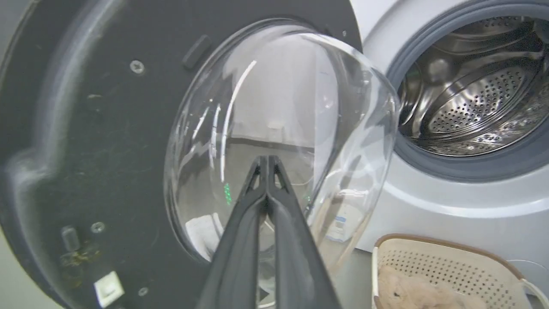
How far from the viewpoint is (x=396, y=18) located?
1.176 feet

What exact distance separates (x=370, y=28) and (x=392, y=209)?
41.6 centimetres

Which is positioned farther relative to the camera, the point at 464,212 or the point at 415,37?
the point at 464,212

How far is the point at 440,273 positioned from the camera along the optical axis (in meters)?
0.507

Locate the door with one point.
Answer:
(85, 128)

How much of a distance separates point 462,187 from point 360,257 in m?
0.342

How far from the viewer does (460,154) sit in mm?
434

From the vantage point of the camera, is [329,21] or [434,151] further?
[434,151]

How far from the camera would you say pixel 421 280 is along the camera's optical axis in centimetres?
43.5

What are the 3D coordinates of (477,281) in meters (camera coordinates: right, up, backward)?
(0.490, -0.318, -0.472)

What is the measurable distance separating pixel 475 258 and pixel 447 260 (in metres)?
0.058

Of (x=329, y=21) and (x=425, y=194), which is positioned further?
(x=425, y=194)

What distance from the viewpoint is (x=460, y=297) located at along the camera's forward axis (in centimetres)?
38.8

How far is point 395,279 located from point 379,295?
0.176ft

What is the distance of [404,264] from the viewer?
0.528 meters

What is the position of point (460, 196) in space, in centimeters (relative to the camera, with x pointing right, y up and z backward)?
(41.1, -10.3, -44.6)

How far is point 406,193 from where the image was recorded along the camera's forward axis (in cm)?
49.3

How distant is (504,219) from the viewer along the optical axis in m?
0.411
